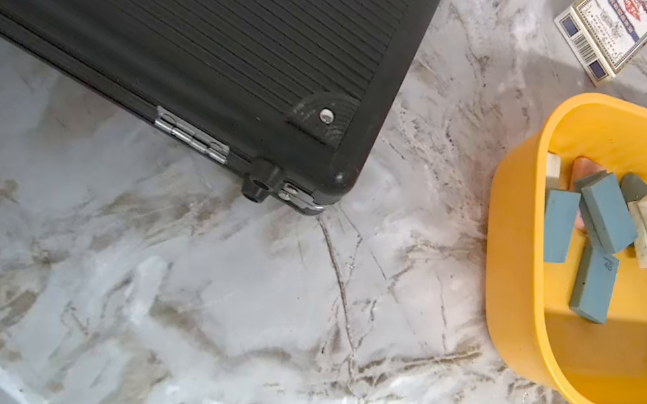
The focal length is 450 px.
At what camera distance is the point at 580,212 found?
0.277 meters

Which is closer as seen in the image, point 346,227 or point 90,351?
point 90,351

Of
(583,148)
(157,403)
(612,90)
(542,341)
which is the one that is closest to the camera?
(542,341)

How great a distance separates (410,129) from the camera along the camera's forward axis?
0.274m

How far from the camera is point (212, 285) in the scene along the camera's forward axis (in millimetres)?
233

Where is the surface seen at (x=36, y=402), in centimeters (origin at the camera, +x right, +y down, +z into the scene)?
(-11.8, 7.9, 21.0)

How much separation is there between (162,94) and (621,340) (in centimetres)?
30.9

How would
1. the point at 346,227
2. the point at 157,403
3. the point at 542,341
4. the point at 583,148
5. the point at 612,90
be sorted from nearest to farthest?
the point at 542,341, the point at 157,403, the point at 346,227, the point at 583,148, the point at 612,90

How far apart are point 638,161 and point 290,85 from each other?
0.255 metres

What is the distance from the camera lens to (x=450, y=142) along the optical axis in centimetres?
27.9

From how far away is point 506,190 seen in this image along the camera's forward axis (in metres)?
0.253

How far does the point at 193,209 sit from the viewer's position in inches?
9.37

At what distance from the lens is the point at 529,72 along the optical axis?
12.03 inches

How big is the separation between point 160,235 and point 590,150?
0.267m

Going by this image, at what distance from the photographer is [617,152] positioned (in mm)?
281

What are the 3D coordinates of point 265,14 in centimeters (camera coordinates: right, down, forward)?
(-2.3, -7.4, 20.0)

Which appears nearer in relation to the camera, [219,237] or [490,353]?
[219,237]

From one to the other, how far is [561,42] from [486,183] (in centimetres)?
13.0

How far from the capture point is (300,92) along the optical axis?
19.7cm

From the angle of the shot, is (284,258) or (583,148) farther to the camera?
(583,148)

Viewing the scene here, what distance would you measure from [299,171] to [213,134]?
3.8 cm

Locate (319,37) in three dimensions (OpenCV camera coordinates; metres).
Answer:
(0.000, -0.067, 0.204)

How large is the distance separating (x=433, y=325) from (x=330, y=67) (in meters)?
0.147
